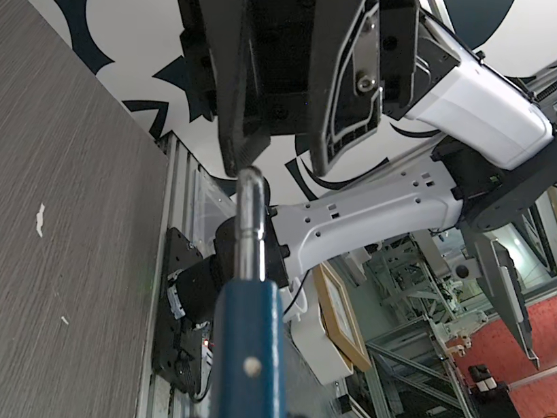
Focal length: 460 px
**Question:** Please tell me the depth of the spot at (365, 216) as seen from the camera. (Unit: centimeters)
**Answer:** 48.6 centimeters

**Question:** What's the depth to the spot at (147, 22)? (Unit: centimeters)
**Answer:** 64.9 centimeters

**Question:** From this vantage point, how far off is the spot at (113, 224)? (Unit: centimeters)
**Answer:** 50.7 centimeters

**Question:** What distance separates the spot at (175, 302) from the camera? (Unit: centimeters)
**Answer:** 51.9 centimeters

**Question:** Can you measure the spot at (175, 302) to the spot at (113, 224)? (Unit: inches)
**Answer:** 4.3 inches

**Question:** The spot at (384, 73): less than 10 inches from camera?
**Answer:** Yes

